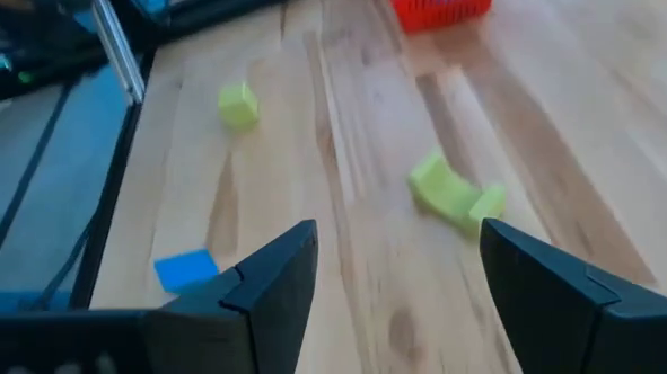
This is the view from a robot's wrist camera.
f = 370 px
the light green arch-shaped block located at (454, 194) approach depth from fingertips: 143 millimetres
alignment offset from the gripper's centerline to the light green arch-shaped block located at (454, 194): 51 millimetres to the right; 51 millimetres down
